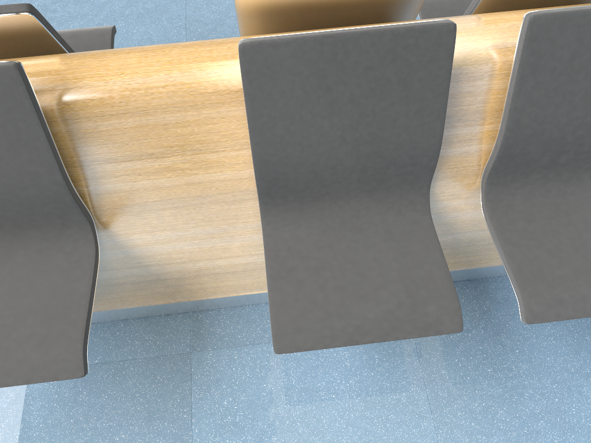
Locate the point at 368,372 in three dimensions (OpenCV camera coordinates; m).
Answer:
(0.23, 0.49, 1.64)

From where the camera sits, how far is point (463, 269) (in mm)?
1754

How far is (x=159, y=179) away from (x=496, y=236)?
3.12ft

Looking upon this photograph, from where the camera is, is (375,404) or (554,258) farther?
(375,404)

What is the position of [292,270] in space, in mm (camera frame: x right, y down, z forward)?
(-7, 133, 1395)

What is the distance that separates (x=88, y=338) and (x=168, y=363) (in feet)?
1.33

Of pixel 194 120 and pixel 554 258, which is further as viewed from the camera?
pixel 554 258

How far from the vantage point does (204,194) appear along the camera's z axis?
1444 mm

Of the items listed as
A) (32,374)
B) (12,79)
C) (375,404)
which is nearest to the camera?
(12,79)

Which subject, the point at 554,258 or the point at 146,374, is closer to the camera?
the point at 554,258

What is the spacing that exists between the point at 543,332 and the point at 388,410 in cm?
59

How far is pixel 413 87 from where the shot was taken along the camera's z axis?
122 cm

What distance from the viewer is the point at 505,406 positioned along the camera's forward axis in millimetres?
1584

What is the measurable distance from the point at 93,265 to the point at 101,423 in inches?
20.8

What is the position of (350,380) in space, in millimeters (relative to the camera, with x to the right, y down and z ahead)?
(174, 509, 1632)

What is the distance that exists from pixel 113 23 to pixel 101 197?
144cm

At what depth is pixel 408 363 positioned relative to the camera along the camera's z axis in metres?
1.66

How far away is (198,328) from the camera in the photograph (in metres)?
1.73

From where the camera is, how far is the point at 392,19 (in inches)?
55.7

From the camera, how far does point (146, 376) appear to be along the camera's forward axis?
1651mm

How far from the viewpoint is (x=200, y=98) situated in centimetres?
126

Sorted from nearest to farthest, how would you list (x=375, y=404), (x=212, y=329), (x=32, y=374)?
(x=32, y=374)
(x=375, y=404)
(x=212, y=329)

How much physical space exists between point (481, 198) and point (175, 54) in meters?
0.94
